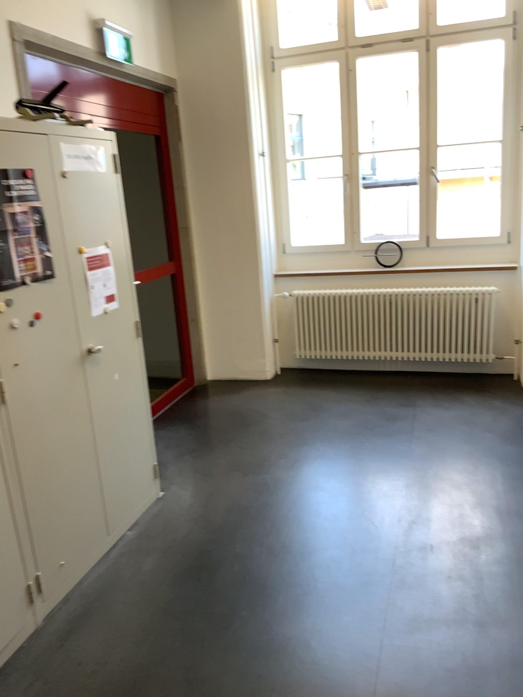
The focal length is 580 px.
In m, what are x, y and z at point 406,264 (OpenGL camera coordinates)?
(1.21, 0.64, -4.83)

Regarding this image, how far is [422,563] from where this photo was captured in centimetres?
245

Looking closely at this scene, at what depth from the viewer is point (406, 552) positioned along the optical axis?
2.53m

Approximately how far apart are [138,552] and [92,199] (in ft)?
5.31

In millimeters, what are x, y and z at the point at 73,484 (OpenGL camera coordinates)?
(-805, -620, -2512)

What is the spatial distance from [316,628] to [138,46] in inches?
147

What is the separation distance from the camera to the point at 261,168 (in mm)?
4918

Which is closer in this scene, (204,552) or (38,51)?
(204,552)

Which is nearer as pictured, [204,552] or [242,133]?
[204,552]

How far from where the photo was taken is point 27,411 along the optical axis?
222 cm

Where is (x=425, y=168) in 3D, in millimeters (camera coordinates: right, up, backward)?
(1347, 1408, -4766)

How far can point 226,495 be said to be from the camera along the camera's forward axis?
3.12 meters

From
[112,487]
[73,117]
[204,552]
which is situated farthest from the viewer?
[73,117]

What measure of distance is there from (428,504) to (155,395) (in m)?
2.45

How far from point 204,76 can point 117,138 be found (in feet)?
2.71

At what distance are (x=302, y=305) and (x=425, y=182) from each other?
142 centimetres

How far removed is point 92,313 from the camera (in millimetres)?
2639

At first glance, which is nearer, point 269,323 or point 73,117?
point 73,117

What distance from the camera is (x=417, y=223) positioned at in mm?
4867

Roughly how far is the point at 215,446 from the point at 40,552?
60.5 inches

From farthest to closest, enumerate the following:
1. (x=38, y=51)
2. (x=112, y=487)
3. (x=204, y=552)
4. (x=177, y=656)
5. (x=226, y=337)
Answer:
(x=226, y=337)
(x=38, y=51)
(x=112, y=487)
(x=204, y=552)
(x=177, y=656)

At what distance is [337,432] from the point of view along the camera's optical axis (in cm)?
381

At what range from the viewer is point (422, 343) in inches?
188
